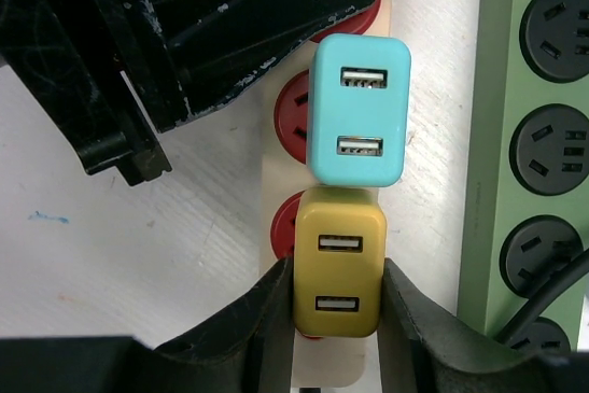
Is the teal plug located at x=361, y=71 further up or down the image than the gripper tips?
In the image, the teal plug located at x=361, y=71 appears further up.
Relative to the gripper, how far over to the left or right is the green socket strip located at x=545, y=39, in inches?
3.1 inches right to line up with the green socket strip located at x=545, y=39.
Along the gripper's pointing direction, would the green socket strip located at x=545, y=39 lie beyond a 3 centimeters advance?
yes
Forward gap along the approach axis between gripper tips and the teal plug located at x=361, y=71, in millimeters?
Looks like 18 millimeters.
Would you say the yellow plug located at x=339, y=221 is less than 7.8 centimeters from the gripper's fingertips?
yes
